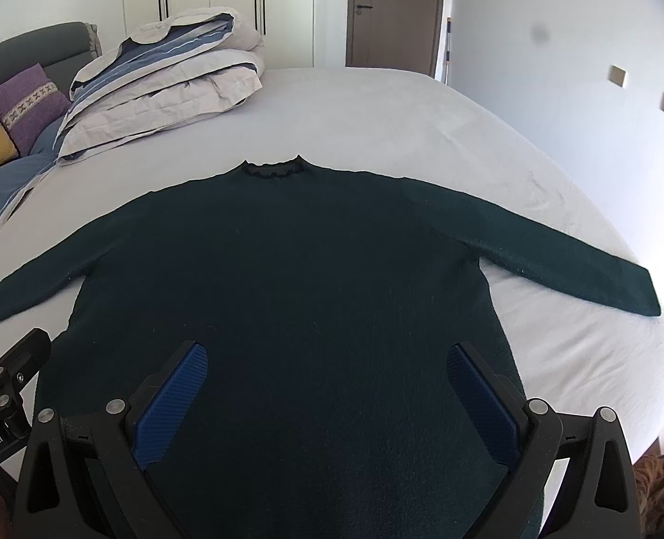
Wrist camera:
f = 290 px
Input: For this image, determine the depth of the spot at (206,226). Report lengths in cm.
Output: Roughly 41.1 centimeters.
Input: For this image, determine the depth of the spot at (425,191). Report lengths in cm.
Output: Roughly 50.2 centimeters.
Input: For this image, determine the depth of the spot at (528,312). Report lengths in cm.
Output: Roughly 33.1 centimeters.
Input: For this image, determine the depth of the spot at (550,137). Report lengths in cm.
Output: Roughly 124.4 centimeters.
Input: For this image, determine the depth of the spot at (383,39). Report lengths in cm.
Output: Roughly 213.6 centimeters.
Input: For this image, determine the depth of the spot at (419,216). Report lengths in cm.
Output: Roughly 44.8 centimeters.
